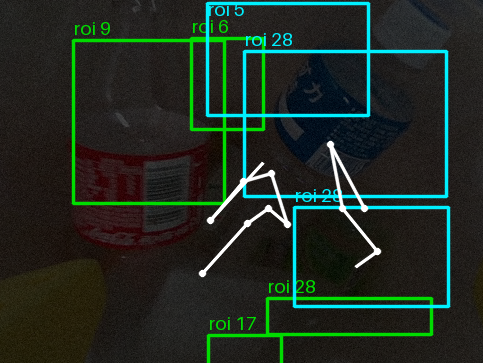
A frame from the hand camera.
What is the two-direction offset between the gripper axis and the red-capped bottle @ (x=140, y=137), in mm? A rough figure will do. 58 mm to the left / 8 mm up
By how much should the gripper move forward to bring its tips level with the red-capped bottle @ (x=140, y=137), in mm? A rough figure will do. 64 mm
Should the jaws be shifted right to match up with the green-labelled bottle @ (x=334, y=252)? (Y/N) Y
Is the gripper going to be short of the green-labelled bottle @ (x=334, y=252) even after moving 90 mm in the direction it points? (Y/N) Y
